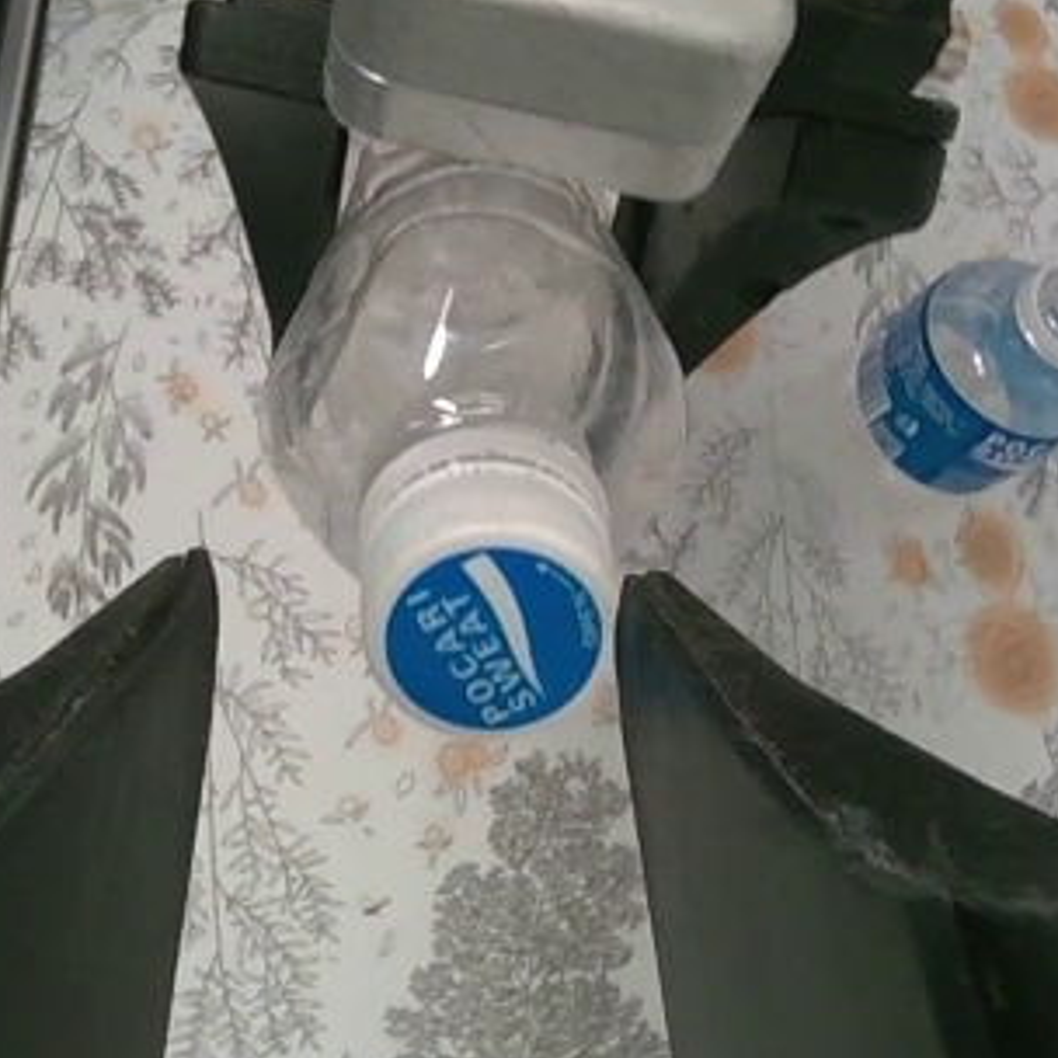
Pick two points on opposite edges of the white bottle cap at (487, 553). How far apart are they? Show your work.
True size ≈ 3.6 cm
Endpoints: (487, 426), (487, 732)
Size in pixels = 732 − 426 = 306 px
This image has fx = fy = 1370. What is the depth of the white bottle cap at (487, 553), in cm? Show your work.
Depth = focal length × true size ÷ size in pixels = 1370 × 3.6 ÷ 306 = 16.1 cm
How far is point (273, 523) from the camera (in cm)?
45.4
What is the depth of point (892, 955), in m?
0.061
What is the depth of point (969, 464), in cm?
41.9
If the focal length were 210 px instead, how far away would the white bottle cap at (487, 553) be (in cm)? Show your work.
Depth = focal length × true size ÷ size in pixels = 210 × 3.6 ÷ 306 = 2.5 cm
